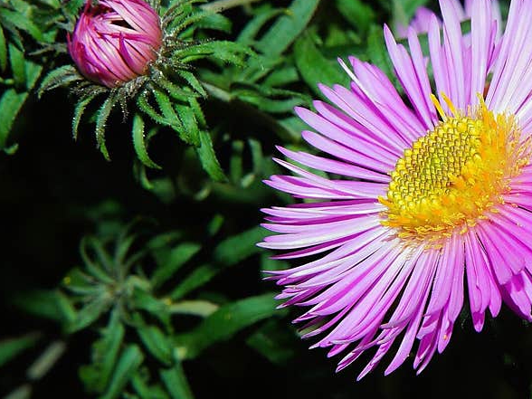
Query: Straight-line distance, the purple flower near (469, 178) to the flower bud near (115, 39)?
[A] 4 centimeters [B] 2 centimeters
Result: [A]
Query: Find the depth of the yellow disc floret near (454, 175).
[A] 14 centimeters [B] 8 centimeters
Result: [A]
